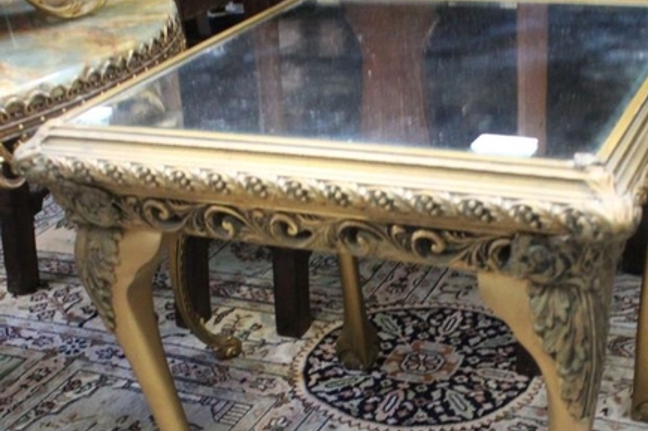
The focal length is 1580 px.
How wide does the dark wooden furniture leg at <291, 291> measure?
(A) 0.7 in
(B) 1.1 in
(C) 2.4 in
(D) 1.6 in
D
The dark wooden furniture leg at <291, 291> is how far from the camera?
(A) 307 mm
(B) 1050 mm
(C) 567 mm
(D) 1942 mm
D
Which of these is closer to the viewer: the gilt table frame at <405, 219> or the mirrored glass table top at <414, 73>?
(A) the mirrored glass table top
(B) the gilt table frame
B
